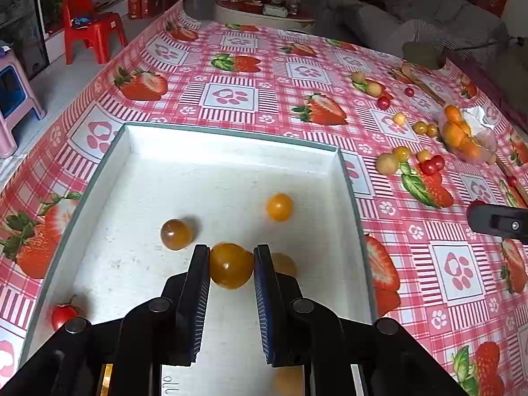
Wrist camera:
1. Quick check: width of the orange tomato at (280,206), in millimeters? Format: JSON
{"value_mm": 22}
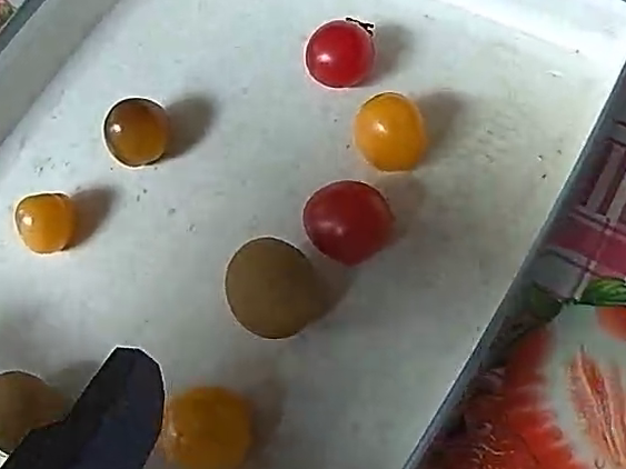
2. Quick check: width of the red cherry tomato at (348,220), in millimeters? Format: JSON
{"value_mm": 23}
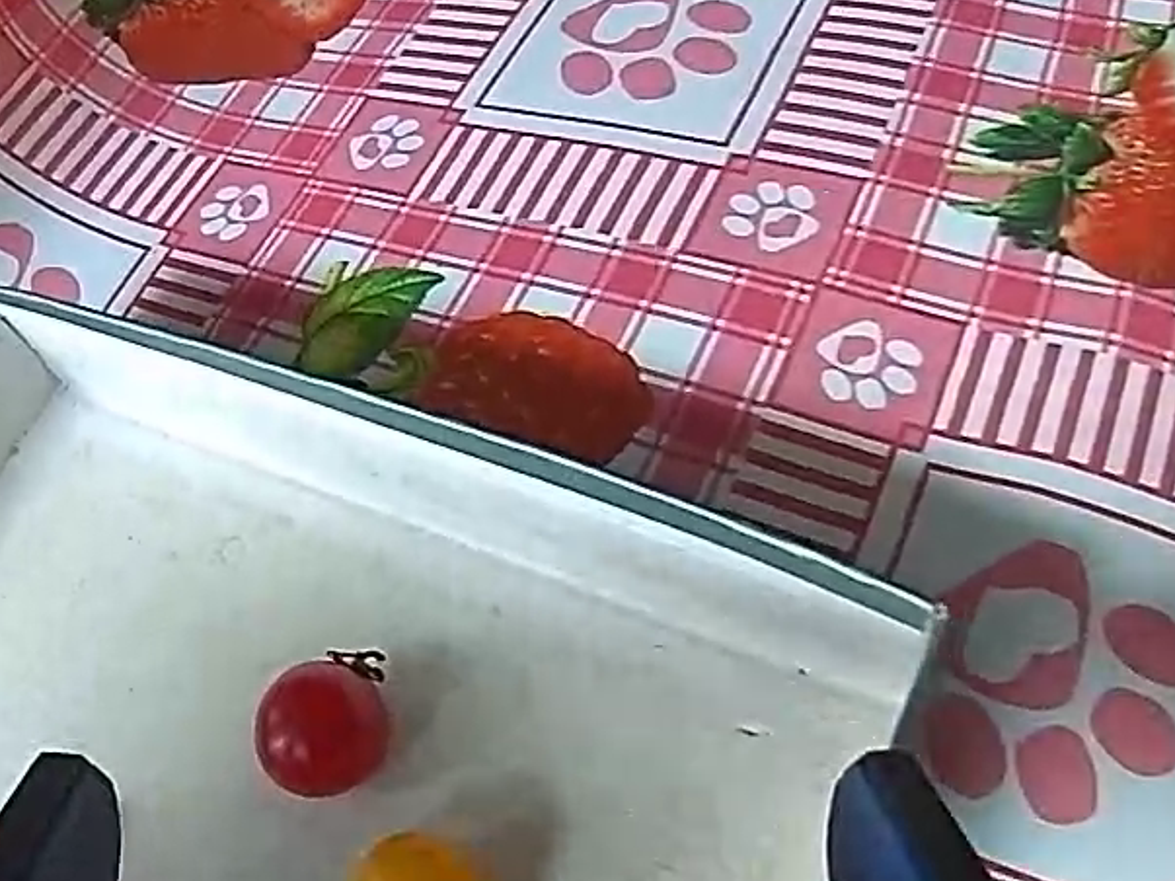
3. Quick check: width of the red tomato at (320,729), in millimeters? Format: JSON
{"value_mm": 21}
